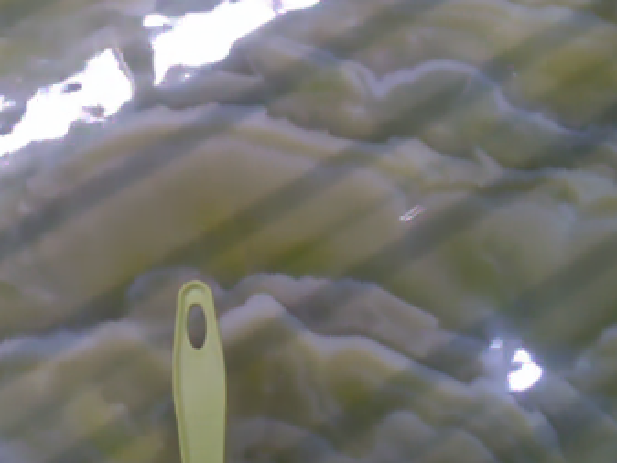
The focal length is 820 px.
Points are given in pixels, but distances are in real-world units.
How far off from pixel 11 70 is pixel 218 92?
79mm

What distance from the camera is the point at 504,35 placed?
1.102ft

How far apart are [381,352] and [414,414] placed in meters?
0.024

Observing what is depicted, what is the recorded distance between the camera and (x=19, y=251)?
11.34 inches

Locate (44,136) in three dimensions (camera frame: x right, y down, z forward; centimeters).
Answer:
(-9.8, -3.6, 30.1)

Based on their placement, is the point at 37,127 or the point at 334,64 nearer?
the point at 37,127

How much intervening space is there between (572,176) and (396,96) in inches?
2.81

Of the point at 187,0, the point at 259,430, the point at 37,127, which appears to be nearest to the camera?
the point at 259,430

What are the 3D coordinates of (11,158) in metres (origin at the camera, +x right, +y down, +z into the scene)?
(-0.109, -0.027, 0.297)

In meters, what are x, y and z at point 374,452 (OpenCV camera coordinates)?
(0.022, 0.076, 0.284)

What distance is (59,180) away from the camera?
0.297 meters

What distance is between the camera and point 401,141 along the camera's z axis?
1.044 feet

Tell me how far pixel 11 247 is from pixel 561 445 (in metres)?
0.204

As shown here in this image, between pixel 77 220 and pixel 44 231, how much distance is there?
12 mm

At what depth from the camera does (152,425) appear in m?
0.277

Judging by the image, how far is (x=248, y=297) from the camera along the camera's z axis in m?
0.294

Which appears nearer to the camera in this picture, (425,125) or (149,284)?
(149,284)

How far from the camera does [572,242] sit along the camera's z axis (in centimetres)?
31.5

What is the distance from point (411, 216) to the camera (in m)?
0.310

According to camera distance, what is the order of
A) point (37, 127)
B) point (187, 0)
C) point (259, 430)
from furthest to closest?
point (187, 0), point (37, 127), point (259, 430)

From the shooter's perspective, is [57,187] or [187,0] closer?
[57,187]

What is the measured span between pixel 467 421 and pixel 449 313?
38 mm

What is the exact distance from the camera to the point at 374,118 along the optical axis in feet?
1.048
